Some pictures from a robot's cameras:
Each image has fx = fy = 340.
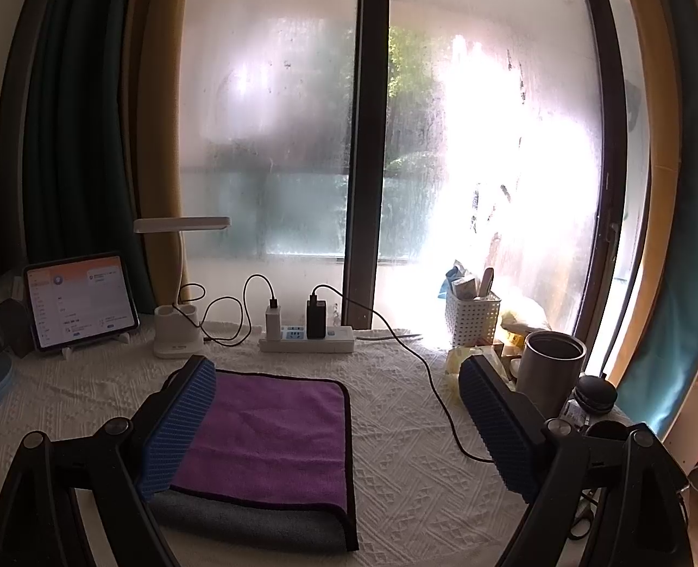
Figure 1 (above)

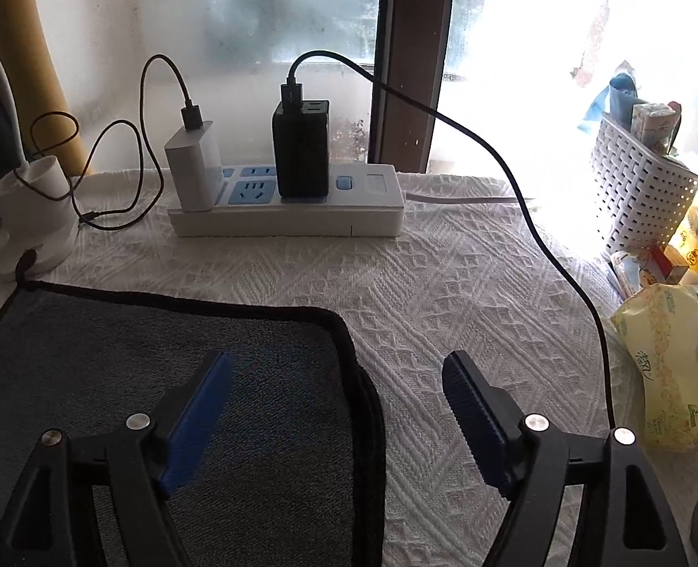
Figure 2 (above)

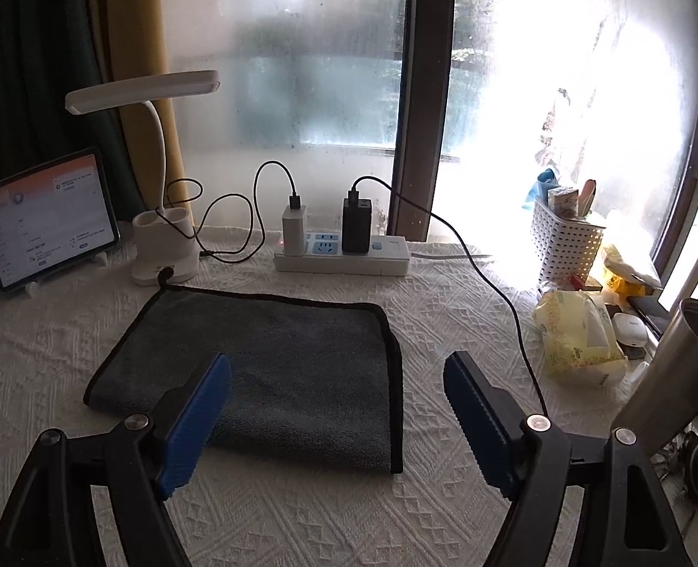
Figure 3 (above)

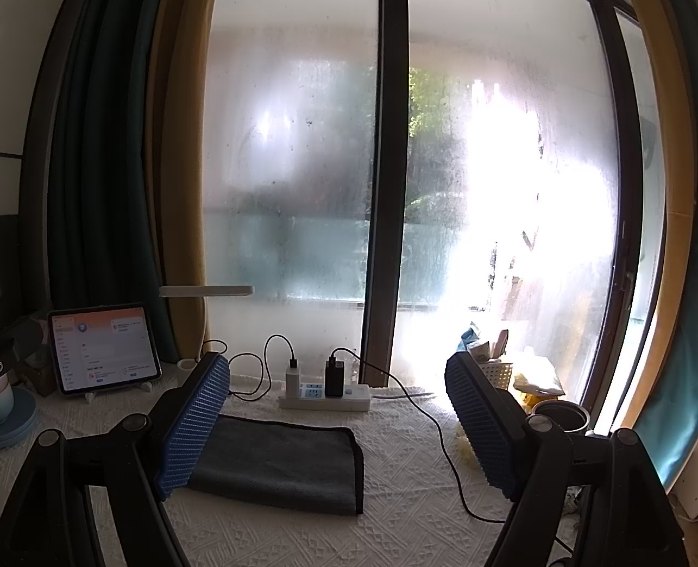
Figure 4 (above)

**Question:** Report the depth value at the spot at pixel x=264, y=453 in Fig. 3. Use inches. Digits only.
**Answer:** 9.6

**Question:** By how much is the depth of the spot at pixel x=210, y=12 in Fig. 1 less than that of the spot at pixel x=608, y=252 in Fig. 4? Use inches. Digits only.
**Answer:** 9.9

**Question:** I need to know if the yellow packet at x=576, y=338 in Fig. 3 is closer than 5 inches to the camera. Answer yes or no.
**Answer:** No

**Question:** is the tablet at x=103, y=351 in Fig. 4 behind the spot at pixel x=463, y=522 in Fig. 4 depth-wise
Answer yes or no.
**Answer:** Yes

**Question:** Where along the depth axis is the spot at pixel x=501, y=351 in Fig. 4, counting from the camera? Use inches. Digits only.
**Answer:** 26.7

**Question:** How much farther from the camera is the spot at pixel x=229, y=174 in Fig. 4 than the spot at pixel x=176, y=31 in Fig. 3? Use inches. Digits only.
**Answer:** 13.8

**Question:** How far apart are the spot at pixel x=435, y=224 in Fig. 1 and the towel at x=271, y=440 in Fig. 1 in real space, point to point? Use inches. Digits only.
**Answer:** 25.4

